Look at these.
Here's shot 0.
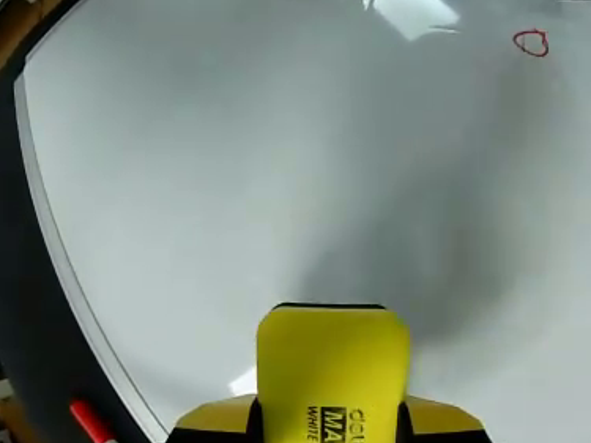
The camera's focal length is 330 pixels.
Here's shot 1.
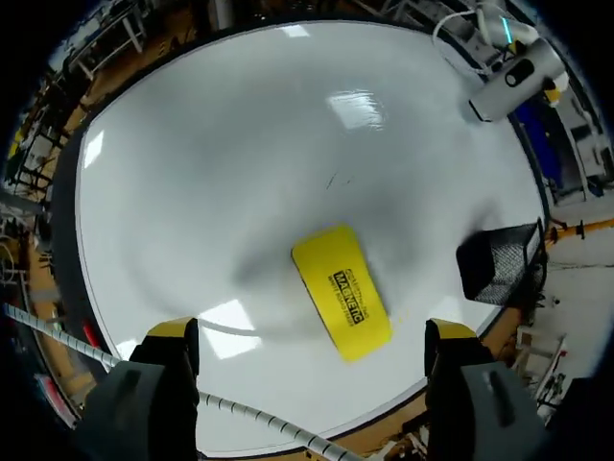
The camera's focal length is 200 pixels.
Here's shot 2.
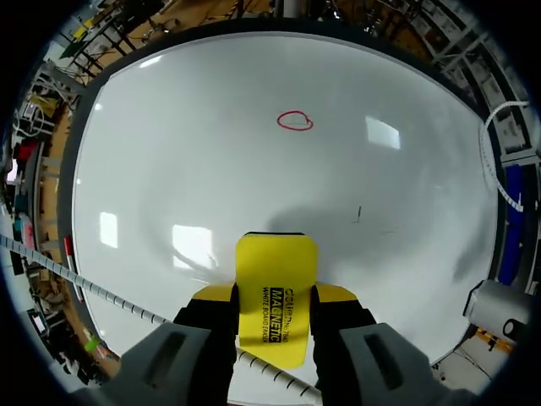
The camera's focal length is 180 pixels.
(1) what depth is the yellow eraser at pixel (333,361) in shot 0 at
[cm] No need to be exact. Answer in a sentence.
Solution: I'd estimate 9 centimeters.
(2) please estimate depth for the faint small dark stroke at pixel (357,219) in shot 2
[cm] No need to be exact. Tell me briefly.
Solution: Close to 16 centimeters.
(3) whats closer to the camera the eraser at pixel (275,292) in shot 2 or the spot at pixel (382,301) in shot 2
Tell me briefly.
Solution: Going with the eraser at pixel (275,292) in shot 2.
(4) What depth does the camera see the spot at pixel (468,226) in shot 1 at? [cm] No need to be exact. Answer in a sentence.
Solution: It's roughly 20 centimeters from the lens.
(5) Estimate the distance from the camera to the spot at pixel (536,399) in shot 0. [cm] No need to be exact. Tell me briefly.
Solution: Around 13 centimeters.
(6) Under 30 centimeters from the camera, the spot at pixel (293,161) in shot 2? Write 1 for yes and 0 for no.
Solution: 1
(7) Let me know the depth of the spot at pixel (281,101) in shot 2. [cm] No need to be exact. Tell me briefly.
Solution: About 16 centimeters from the camera.
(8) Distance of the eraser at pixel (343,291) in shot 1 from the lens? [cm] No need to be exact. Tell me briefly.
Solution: Close to 15 centimeters.
